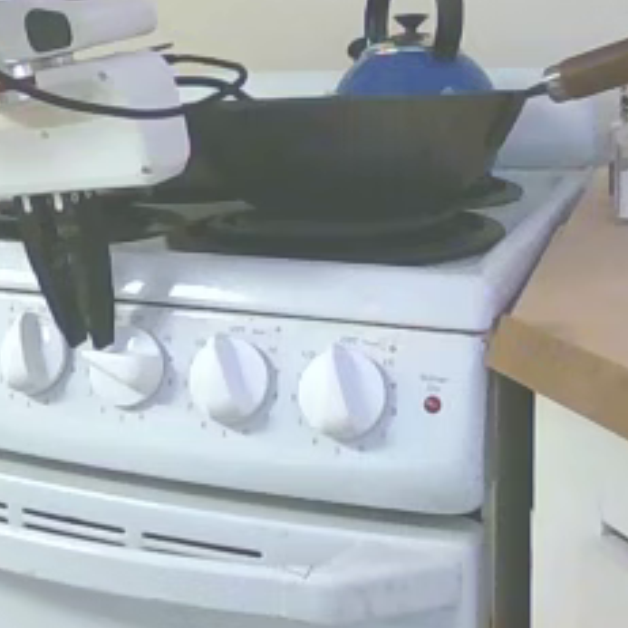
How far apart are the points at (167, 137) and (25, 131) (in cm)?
9.6
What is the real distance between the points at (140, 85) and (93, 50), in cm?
3.1
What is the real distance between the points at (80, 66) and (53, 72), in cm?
2.0
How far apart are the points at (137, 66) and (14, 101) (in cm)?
9.3
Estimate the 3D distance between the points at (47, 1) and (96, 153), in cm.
8.9
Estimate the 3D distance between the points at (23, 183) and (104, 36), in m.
0.12
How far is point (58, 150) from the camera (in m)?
0.62
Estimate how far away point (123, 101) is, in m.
0.57
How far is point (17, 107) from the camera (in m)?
0.64
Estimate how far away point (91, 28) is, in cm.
57.1
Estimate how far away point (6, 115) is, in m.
0.65
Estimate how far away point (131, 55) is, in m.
0.59
